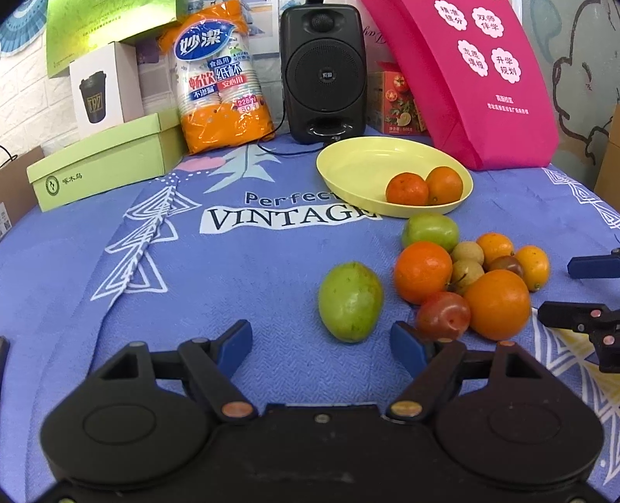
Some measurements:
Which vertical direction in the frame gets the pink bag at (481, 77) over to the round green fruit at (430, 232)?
down
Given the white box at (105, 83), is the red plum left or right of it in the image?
right
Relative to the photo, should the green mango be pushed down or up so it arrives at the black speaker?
up
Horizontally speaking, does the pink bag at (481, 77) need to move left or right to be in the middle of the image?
left
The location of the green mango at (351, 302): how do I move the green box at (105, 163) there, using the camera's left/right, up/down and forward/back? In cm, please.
right 33.5 centimeters, down 16.1 centimeters, back 17.2 centimeters
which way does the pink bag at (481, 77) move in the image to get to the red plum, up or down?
down
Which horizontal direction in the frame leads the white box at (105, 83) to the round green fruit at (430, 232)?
right
